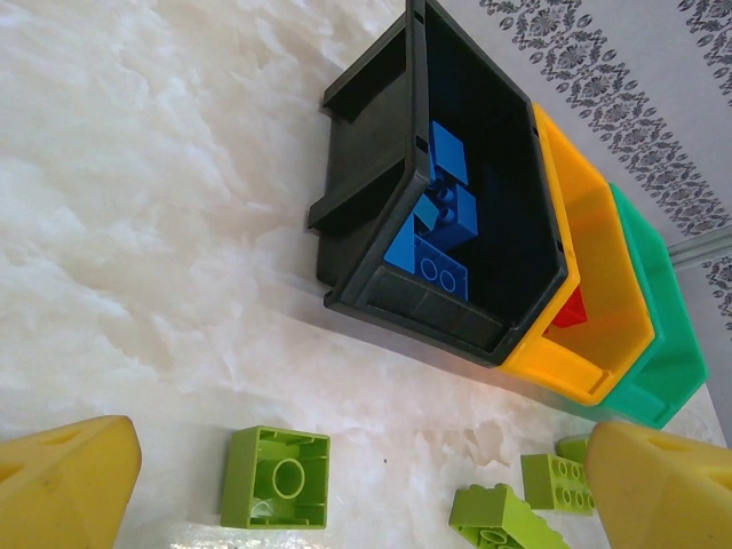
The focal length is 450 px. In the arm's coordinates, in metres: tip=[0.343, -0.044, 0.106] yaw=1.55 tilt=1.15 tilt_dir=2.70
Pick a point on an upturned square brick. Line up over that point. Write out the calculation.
Upturned square brick: pixel (275, 476)
Where the gripper would land: (179, 477)
Error right in the picture ≈ 0.025 m
Error up in the picture ≈ 0.001 m
Picture right, in the arm's axes = (cos(yaw), sin(yaw)) = (cos(1.55), sin(1.55)) = (0.021, 1.000)
Picture up, in the arm's axes = (-sin(yaw), cos(yaw)) = (-1.000, 0.021)
Move = error right × picture right + error up × picture up = 0.025 × (0.021, 1.000) + 0.001 × (-1.000, 0.021) = (0.000, 0.025) m
Goal = tip + move = (0.343, -0.044) + (0.000, 0.025) = (0.343, -0.019) m
Distance to move = √(0.000² + 0.025²) = 0.025 m
Lined up before moving (within 0.02 m)? 0.025 ≥ 0.02, so no
